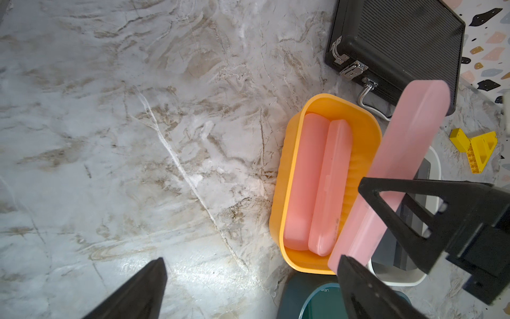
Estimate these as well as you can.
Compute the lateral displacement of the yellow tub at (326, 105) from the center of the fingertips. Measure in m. Just about 0.119 m to the right.
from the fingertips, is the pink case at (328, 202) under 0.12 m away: No.
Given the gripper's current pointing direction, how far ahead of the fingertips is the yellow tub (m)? Still 0.233 m.
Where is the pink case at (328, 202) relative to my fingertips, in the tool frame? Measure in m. It's 0.123 m to the right, 0.091 m down and 0.170 m forward.
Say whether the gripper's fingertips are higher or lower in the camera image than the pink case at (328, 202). The gripper's fingertips are lower in the camera image.
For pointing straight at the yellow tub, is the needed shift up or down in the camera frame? Up.
